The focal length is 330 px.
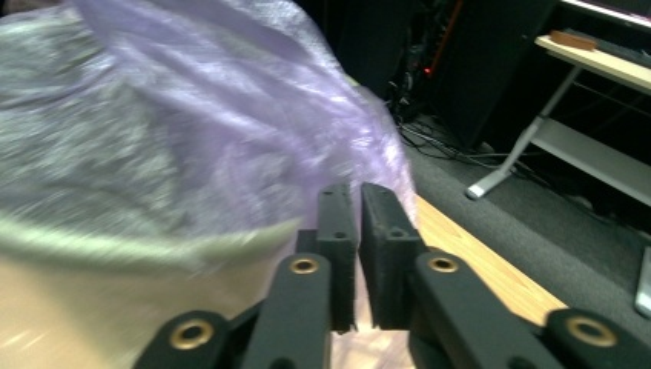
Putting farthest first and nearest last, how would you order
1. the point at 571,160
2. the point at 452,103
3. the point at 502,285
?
the point at 452,103 → the point at 571,160 → the point at 502,285

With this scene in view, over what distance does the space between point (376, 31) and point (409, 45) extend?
0.346m

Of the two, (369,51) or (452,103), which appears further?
(452,103)

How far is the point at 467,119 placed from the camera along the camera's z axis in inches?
68.01

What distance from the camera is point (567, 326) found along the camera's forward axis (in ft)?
0.174

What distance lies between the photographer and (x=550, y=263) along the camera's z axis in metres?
1.416

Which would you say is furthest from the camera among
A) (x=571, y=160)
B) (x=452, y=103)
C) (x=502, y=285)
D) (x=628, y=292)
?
(x=452, y=103)

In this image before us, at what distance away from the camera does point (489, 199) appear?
168.0 centimetres

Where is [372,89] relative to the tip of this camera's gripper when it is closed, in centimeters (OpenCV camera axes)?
(22.4, -47.0, 152.4)

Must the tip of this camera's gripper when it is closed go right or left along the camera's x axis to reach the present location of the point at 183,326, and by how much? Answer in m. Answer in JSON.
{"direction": "left", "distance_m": 0.033}

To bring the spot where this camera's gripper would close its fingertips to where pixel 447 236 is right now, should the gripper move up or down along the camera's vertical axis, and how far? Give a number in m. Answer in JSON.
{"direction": "down", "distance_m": 0.060}

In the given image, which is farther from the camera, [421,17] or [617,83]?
[421,17]

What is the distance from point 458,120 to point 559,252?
0.797 meters

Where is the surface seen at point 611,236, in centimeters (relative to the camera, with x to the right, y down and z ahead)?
(144.0, 25.8, 166.1)

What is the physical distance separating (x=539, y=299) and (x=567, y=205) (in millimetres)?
1763

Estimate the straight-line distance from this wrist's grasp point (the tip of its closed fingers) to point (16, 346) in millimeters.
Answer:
267

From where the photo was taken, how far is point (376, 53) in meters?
1.526

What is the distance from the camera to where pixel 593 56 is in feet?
3.879

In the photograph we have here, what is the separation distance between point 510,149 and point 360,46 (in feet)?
3.346

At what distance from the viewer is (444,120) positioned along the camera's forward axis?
1.932 meters

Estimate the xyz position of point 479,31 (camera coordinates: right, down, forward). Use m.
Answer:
(0.761, -0.750, 1.628)

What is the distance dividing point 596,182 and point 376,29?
1.408 m

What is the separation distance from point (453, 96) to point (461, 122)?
17.2 centimetres

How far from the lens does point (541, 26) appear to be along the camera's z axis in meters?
1.299

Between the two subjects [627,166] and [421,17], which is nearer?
[627,166]

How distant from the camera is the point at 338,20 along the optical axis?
1502 millimetres

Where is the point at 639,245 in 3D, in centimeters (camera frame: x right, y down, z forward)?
(156.3, 30.1, 164.9)
